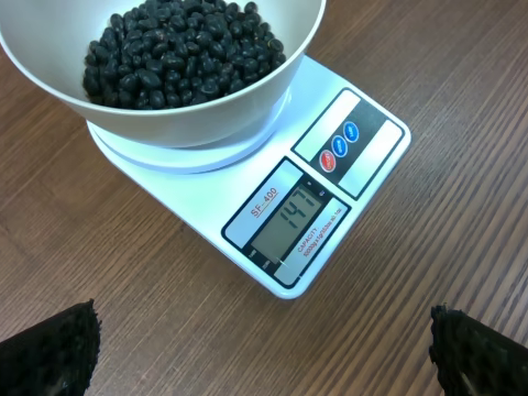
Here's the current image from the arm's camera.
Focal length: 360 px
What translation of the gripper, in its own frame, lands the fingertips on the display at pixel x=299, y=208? 0.7 in to the right, 1.3 in down, 5.2 in forward
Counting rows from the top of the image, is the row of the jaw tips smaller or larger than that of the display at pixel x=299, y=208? larger
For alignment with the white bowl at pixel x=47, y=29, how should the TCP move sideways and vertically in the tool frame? 5.1 in to the left, 2.8 in up
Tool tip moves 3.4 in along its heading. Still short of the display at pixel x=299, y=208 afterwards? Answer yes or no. yes
